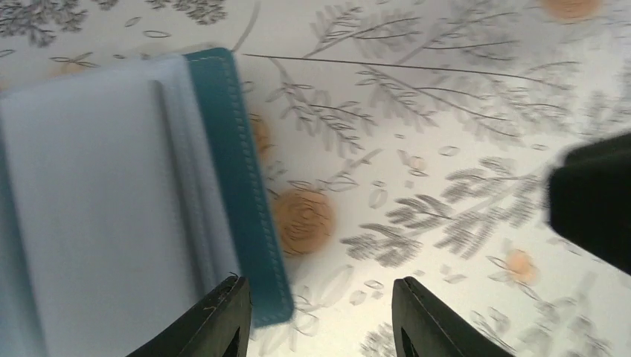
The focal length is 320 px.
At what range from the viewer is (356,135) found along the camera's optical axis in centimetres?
13.6

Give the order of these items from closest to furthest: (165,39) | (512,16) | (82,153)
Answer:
(82,153), (165,39), (512,16)

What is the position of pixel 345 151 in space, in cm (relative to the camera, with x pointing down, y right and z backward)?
(-1.1, 1.2, -13.5)

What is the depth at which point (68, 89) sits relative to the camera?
103mm

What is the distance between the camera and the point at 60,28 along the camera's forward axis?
11.8 centimetres

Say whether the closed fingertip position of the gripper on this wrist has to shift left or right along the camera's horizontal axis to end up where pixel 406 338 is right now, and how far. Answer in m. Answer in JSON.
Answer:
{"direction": "right", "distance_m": 0.021}

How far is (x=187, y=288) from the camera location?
0.102 metres

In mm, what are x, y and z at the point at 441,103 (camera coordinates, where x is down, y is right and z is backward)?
(-33, 56, -143)

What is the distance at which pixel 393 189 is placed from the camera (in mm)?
138

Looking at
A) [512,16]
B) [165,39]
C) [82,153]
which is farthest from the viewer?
[512,16]

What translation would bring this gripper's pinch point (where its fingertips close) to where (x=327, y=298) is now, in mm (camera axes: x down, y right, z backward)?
(16, 3, -38)

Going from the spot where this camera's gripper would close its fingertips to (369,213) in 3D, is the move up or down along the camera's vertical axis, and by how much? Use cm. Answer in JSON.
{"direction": "up", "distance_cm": 1.9}

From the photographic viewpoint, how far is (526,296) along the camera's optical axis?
0.149 meters

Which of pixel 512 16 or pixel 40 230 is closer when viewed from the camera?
pixel 40 230

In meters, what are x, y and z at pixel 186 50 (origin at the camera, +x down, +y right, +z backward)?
(-0.049, -0.051, -0.125)

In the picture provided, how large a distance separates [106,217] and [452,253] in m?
0.135

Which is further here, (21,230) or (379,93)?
(379,93)

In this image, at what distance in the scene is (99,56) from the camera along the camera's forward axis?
0.392ft

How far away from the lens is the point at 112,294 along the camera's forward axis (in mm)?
102

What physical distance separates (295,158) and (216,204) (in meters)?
0.040

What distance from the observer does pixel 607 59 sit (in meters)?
0.159

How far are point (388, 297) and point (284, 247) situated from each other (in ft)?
0.164

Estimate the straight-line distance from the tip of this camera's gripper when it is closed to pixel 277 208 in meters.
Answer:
0.045

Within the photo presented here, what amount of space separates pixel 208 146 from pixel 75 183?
0.044 meters

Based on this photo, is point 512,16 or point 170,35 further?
point 512,16

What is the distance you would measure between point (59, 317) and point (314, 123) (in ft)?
0.363

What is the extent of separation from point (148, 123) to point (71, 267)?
0.172 ft
